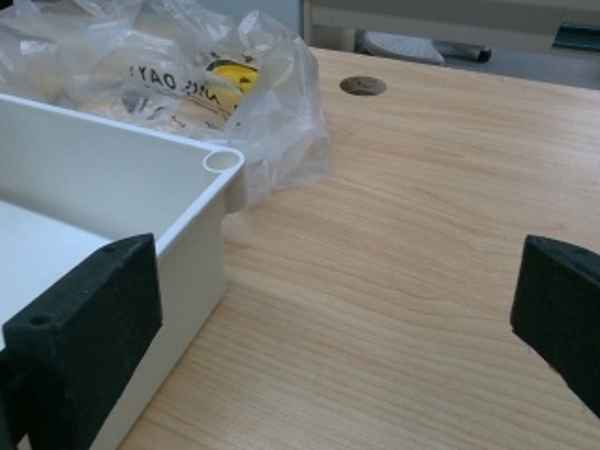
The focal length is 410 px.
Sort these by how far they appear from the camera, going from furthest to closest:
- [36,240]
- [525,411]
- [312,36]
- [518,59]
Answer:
[518,59] > [312,36] > [36,240] > [525,411]

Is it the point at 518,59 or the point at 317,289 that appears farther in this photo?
the point at 518,59

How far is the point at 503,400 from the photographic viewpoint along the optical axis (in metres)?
0.186

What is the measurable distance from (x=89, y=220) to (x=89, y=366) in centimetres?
21.9

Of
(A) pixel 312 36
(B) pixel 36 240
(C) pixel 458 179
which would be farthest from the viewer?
(A) pixel 312 36

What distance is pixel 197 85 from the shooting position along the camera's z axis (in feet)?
1.230

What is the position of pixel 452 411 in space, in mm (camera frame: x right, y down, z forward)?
(69, 84, 183)

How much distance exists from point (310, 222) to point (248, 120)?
0.253 feet

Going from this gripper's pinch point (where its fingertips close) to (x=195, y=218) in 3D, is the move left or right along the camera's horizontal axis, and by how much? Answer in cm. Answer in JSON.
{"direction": "left", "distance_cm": 4.9}

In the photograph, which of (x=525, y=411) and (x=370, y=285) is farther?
(x=370, y=285)

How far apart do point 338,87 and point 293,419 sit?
0.340m

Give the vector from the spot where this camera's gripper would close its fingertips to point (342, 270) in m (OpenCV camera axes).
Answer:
(0.017, 0.021, 0.131)

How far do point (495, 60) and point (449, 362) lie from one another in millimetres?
2125

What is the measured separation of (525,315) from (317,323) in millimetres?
144

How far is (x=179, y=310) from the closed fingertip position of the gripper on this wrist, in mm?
96

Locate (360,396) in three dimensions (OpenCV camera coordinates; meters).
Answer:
(0.028, 0.079, 0.188)

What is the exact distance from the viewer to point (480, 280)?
237 millimetres

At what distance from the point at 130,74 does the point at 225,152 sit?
0.271 metres

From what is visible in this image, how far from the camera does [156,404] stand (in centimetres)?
18.5

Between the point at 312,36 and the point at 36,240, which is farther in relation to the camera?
the point at 312,36

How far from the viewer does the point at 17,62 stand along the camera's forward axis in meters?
0.265

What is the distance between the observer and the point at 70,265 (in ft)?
0.807

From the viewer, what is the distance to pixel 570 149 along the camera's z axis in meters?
0.338

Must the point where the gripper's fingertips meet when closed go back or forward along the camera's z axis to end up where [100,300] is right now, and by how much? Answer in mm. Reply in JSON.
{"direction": "back", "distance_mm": 41}

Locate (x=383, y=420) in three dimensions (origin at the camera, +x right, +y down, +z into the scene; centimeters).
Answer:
(3.7, 8.7, 18.0)

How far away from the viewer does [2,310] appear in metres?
0.223

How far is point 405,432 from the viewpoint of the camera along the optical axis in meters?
0.176
